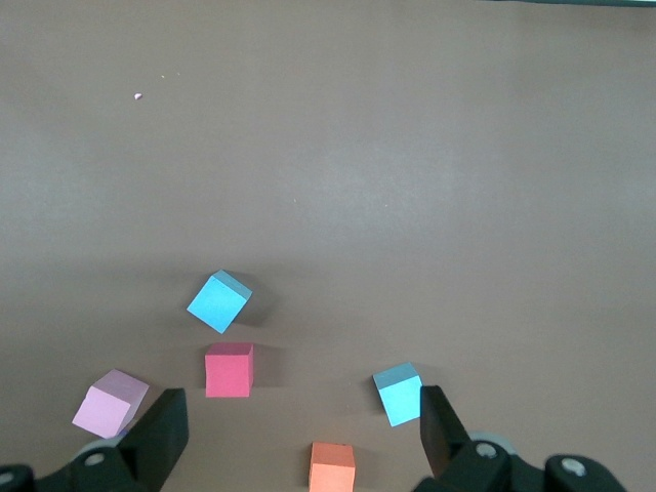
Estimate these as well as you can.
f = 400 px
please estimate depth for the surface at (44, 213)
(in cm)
~57.6 cm

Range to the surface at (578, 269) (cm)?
~62.2 cm

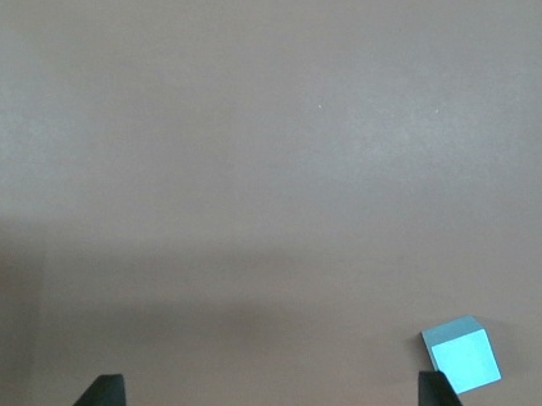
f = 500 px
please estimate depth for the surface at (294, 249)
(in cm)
~59.4 cm

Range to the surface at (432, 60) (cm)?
~56.5 cm

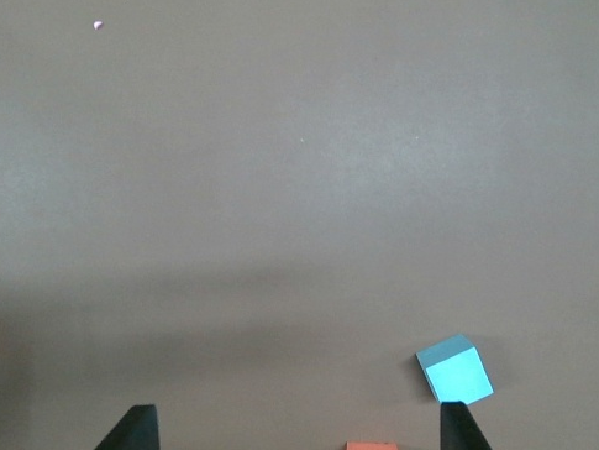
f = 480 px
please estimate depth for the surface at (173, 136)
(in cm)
~57.8 cm

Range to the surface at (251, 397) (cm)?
~58.9 cm

